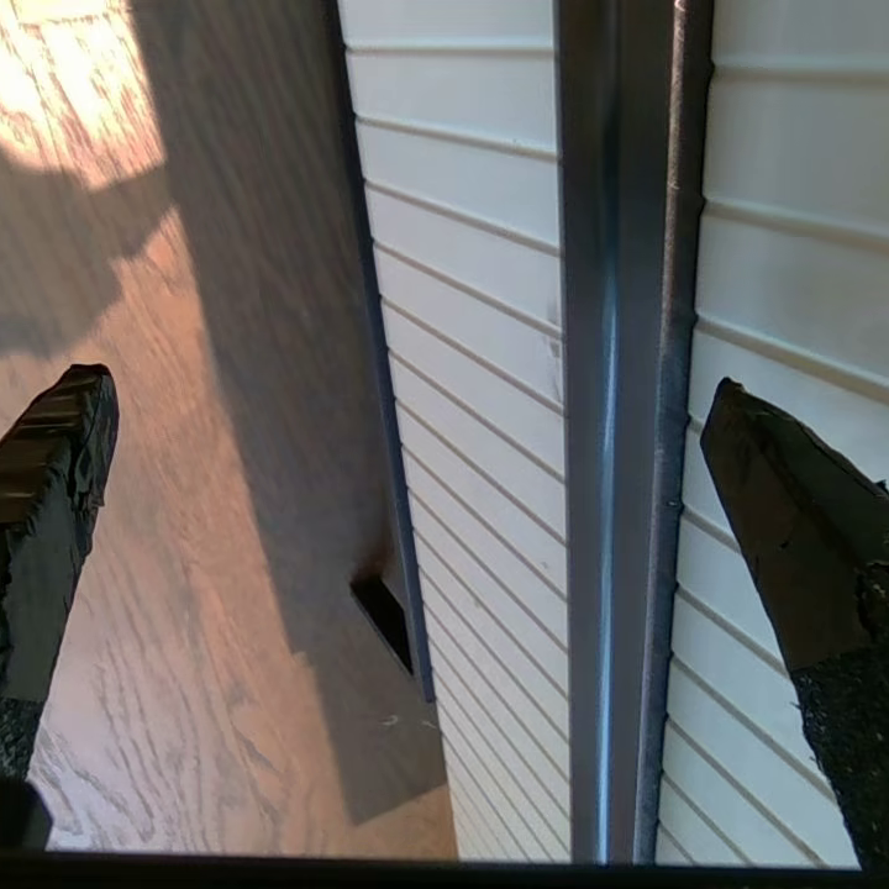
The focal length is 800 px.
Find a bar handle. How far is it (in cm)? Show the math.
Position in the image: (621, 432)
Opposite edges: (566, 431), (686, 429)
Size in pixels = √((686 - 566)² + (431 - 429)²) = 120 px
True size ≈ 2.5 cm
Depth = focal length · true size / size in pixels = 800 · 2.5 / 120 = 16.7 cm
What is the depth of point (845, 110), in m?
0.109
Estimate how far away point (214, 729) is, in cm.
50.8
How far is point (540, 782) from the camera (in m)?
0.299
